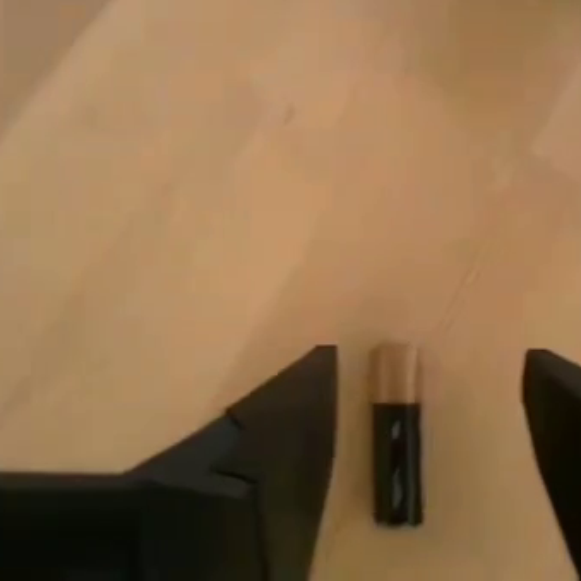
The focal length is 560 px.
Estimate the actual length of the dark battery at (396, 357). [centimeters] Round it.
It's 5 cm long.
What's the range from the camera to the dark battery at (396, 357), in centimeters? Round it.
The depth is 16 cm.
